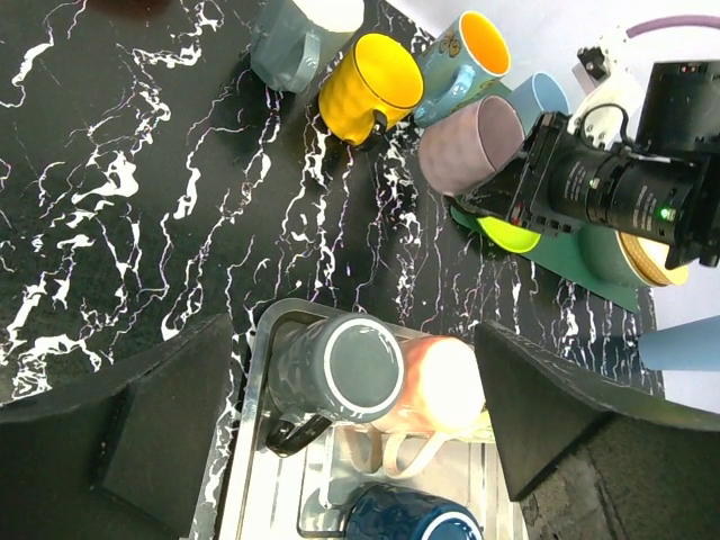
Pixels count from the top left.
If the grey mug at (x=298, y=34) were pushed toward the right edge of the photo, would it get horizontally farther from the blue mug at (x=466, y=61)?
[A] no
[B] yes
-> A
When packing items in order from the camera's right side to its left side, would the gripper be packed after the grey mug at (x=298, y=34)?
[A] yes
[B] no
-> B
